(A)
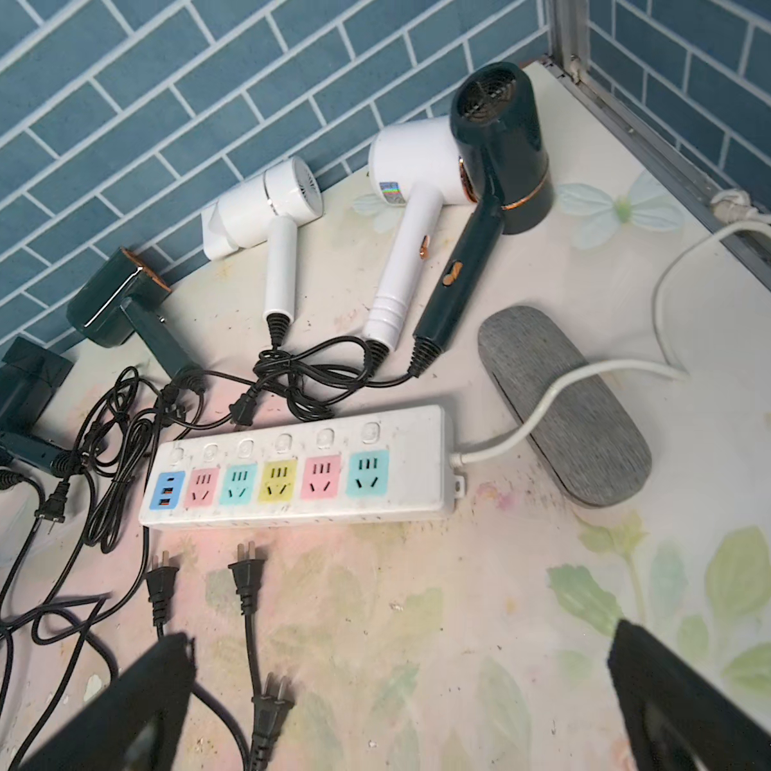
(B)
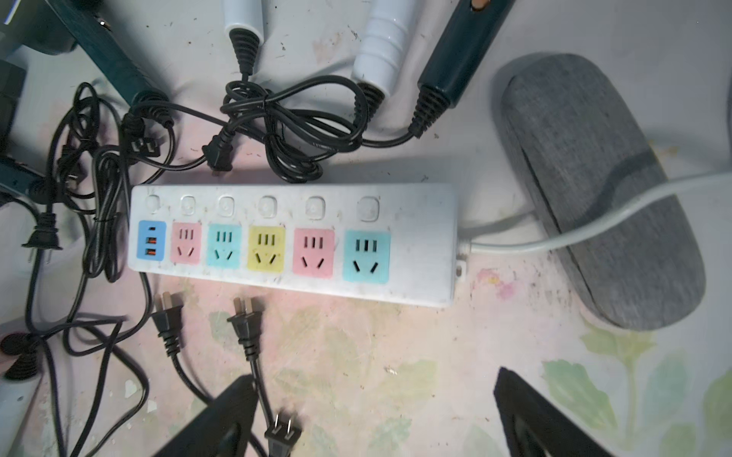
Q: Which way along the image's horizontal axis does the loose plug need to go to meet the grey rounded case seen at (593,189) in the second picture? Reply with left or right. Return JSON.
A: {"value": "right"}
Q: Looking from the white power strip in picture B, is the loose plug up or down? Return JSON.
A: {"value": "down"}
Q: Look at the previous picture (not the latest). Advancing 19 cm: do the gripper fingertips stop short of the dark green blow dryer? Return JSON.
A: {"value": true}
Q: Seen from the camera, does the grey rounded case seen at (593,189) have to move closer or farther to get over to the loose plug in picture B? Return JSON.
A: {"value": "farther"}
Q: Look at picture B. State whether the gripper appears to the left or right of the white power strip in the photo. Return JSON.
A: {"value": "right"}
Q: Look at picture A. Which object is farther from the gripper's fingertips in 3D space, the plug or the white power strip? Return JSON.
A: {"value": "plug"}
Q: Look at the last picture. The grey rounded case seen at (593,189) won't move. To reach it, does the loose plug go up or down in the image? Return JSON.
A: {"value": "up"}
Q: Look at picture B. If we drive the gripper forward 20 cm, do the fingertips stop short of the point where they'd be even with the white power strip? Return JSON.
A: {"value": false}
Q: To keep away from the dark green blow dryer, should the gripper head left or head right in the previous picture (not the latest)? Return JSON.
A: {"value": "left"}
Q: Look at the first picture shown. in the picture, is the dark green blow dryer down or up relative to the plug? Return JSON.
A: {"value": "up"}
